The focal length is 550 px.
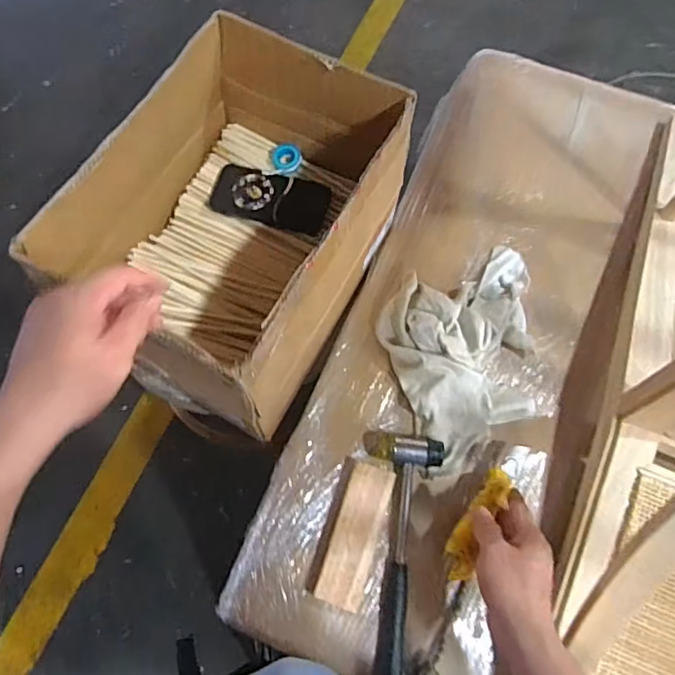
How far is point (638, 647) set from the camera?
0.63 meters

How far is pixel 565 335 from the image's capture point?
0.80 m

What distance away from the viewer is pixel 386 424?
72.5 cm

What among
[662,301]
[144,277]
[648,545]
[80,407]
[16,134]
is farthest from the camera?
[16,134]

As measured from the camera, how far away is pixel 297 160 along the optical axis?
0.80m

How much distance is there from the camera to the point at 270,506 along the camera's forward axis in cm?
69.6

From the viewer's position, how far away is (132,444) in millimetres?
1431

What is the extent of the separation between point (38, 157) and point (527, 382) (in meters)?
1.77

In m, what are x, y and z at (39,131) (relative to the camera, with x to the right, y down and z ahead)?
(-1.019, -0.707, 1.771)

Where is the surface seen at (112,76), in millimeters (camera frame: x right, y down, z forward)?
(-878, -1015, 2032)

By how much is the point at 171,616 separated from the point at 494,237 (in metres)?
1.11

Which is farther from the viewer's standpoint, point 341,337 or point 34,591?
point 34,591

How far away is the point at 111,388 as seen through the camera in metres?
0.37

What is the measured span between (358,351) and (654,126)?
2.107 feet

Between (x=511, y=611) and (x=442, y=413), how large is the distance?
242mm

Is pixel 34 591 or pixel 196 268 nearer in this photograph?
pixel 196 268

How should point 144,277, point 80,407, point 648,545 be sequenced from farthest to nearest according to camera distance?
point 648,545 → point 144,277 → point 80,407

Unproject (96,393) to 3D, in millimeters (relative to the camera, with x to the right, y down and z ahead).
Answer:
(-165, 37, 362)

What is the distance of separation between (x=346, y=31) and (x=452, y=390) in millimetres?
1875

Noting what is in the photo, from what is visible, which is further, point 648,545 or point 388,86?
point 388,86

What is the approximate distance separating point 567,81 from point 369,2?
60.08 inches

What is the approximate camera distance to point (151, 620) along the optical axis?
1.29 metres

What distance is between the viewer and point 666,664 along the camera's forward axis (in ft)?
2.05
